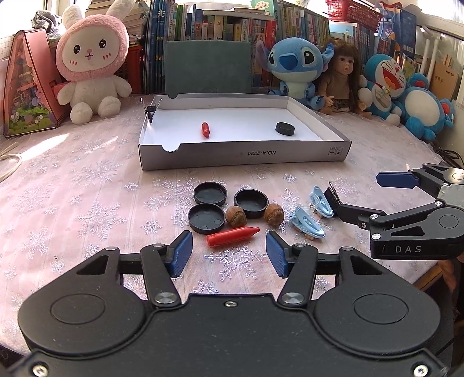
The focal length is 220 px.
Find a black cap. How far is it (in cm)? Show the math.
Location: (285, 128)
Edge pixels: (275, 126), (294, 131)
Size in pixels = sqrt((294 - 275)**2 + (131 - 126)**2) = 20 px
Real size ~ 3.3 cm
Distance = focal length * real size / size in pixels = 220 * 3.3 / 20 = 36.3 cm
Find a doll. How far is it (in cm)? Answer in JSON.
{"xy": [342, 75], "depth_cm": 50.7}
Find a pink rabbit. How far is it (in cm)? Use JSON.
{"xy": [91, 61], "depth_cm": 30.9}
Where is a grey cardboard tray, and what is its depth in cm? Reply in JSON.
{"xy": [241, 152], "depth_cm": 25.9}
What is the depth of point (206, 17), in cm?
45.6
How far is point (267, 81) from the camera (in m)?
0.592
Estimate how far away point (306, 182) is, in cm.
25.7
